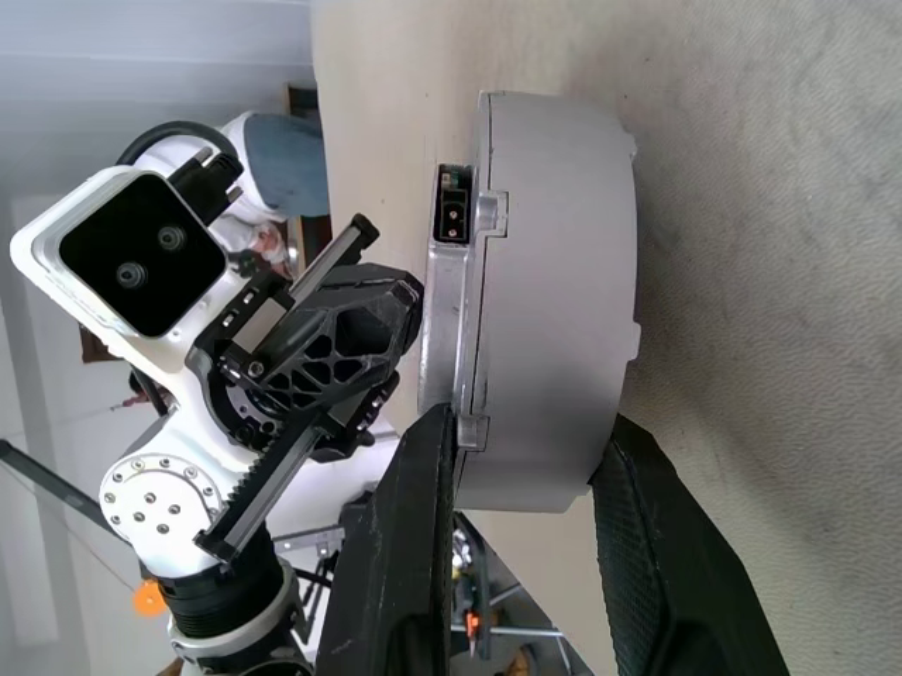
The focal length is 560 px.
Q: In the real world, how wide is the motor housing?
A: about 3.3 centimetres
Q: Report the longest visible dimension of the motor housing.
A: about 7.2 centimetres
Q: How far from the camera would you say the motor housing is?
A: about 8.1 centimetres
